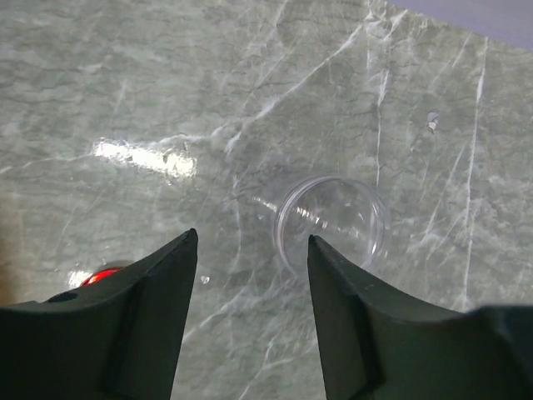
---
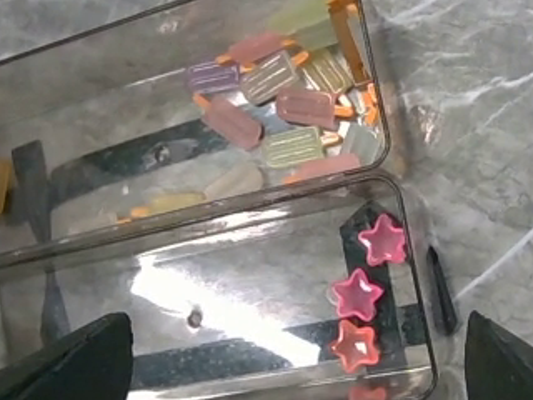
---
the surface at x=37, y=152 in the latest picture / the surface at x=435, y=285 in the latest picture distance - 20.8 cm.
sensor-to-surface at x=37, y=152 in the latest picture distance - 34.3 cm.
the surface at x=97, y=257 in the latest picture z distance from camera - 32.8 cm.
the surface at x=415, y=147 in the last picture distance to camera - 27.7 cm.
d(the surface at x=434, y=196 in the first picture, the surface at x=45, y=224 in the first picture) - 34.4 cm.
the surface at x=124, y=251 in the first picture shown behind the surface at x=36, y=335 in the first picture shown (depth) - 22.2 cm.
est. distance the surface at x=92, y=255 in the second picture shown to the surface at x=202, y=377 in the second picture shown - 8.2 cm.
